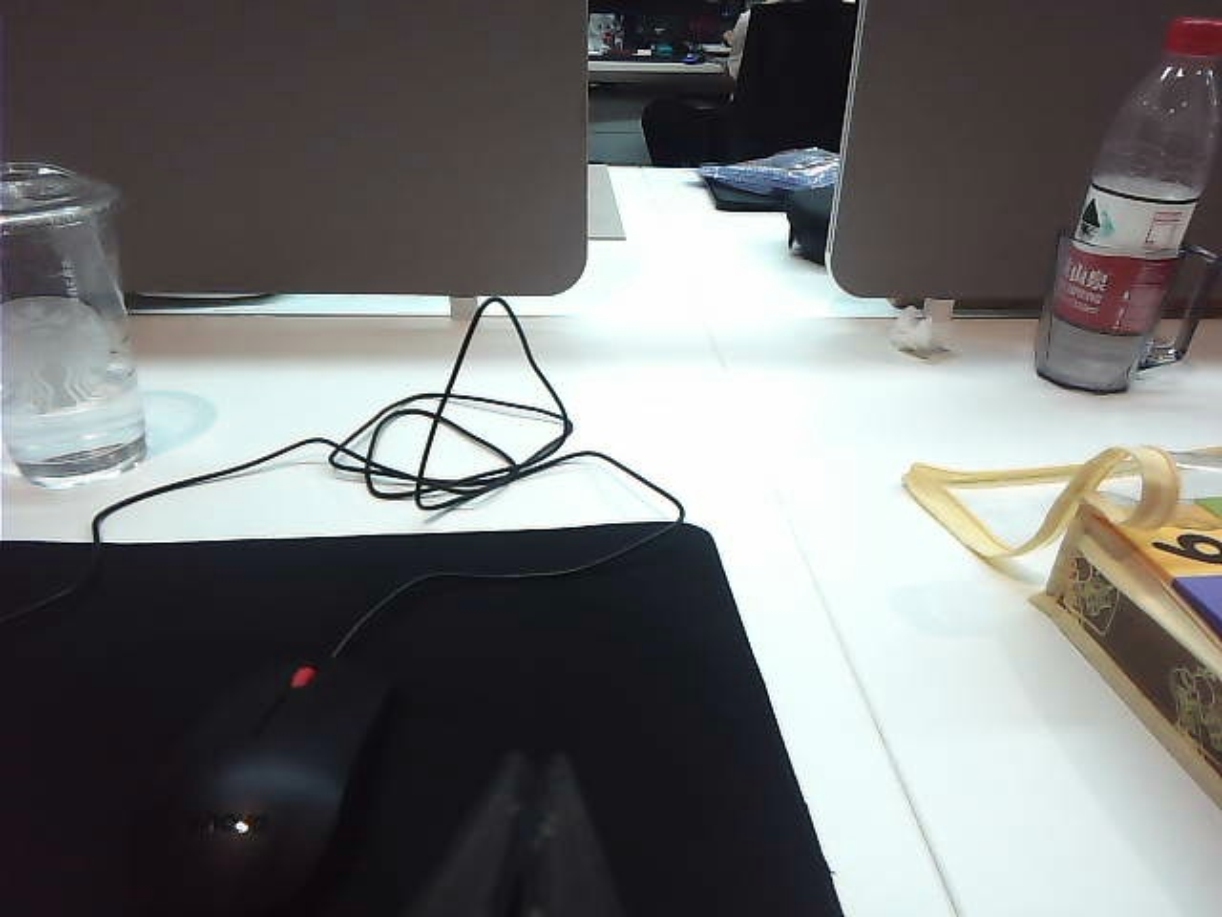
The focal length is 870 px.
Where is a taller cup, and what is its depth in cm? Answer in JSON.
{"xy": [73, 411], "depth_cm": 45.1}
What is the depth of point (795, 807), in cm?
28.8
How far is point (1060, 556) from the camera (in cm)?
38.3
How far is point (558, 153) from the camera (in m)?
0.657
